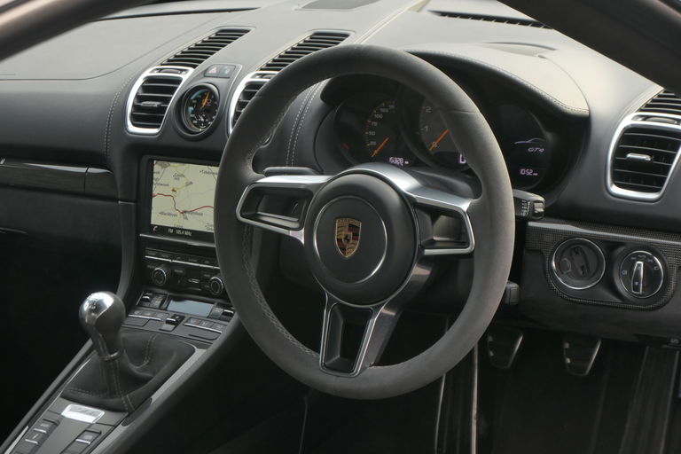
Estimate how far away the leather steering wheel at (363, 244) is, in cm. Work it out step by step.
Endpoints: (363, 46), (363, 398)
True size ≈ 36.3 cm
Size in pixels = 398 - 46 = 352 px
Focal length ≈ 1380 px
Distance = focal length × true size / size in pixels = 1380 × 36.3 / 352 = 142.3 cm
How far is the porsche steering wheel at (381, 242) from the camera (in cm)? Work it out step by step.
Endpoints: (358, 44), (358, 398)
True size ≈ 36.4 cm
Size in pixels = 398 - 44 = 354 px
Distance = focal length × true size / size in pixels = 1380 × 36.4 / 354 = 141.9 cm
